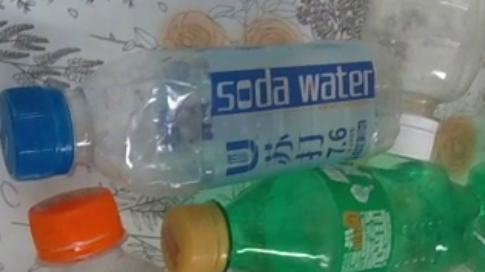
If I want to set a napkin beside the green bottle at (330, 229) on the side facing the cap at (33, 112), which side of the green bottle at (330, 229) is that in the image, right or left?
left
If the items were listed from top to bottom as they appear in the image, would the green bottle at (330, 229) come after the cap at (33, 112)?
yes
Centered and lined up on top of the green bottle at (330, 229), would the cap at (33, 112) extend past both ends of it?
no
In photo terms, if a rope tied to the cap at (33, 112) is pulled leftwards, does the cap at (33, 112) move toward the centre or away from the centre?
away from the centre
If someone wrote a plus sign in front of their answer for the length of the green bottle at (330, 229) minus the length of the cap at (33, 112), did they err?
no
